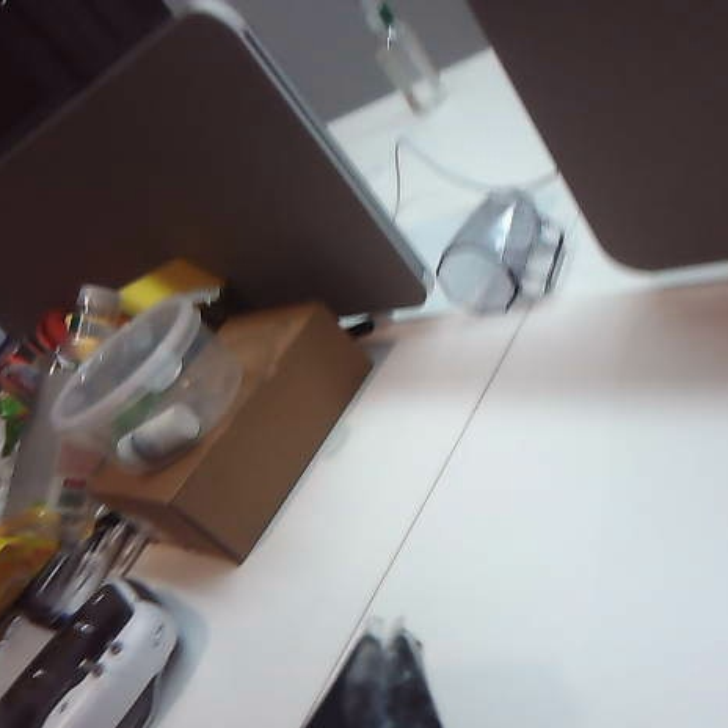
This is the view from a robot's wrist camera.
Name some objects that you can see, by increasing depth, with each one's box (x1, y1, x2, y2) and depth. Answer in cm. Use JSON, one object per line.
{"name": "clear plastic container", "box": [52, 298, 242, 471], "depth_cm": 58.6}
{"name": "white cylindrical bottle", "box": [116, 403, 202, 471], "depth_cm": 62.2}
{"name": "brown cardboard box", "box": [89, 304, 370, 563], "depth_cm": 68.4}
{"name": "clear bottle", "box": [64, 284, 121, 362], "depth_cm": 72.9}
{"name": "yellow package", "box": [121, 259, 224, 315], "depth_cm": 85.0}
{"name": "clear bottle", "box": [362, 0, 444, 113], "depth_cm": 122.0}

